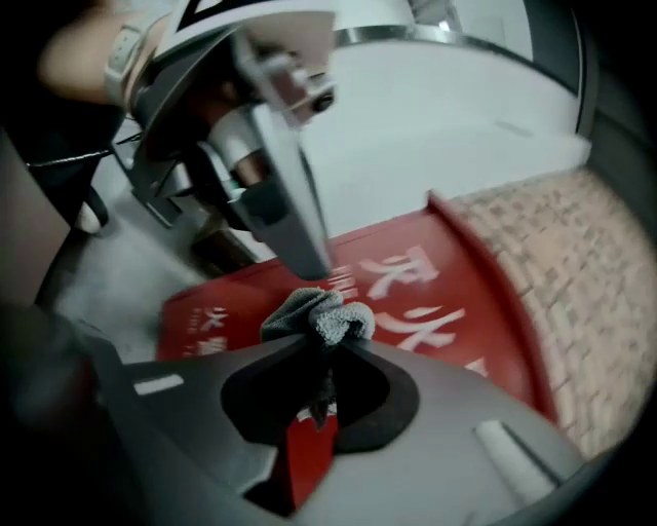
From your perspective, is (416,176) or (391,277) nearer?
(391,277)

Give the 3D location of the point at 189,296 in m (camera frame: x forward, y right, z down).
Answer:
(0.238, -0.260, 0.073)

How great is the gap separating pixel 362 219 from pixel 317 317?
1.341ft

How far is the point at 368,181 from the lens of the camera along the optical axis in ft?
1.24

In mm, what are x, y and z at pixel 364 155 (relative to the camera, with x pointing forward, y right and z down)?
(341, 98, -256)

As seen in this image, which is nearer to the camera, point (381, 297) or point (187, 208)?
point (381, 297)

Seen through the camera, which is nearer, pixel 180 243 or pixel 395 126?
pixel 395 126

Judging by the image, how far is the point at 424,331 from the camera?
0.353 ft

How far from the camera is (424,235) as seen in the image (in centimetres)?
15.8

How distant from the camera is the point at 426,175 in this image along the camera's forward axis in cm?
37.8

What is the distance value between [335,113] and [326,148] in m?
0.09

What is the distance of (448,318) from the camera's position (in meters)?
0.10

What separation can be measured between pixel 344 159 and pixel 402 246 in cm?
29.5

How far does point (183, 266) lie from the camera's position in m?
0.35

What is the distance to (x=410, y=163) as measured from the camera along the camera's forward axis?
1.177 ft

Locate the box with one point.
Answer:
(482, 330)

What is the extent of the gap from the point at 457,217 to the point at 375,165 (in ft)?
0.94

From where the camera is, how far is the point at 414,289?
13.0 centimetres
